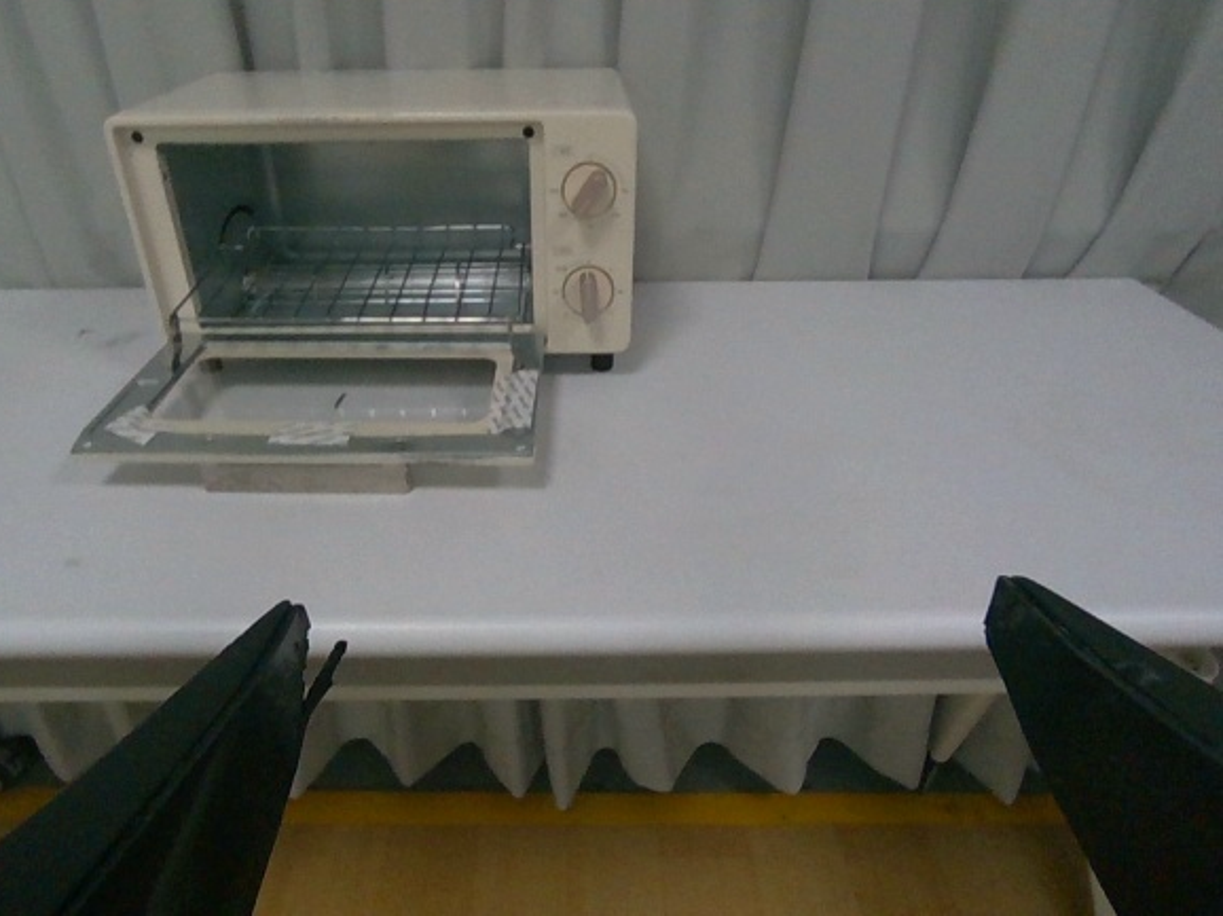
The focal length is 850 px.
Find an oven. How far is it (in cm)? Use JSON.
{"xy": [373, 248], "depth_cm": 76.7}
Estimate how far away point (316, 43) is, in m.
0.712
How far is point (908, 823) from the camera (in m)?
1.109
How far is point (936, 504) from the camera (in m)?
0.538
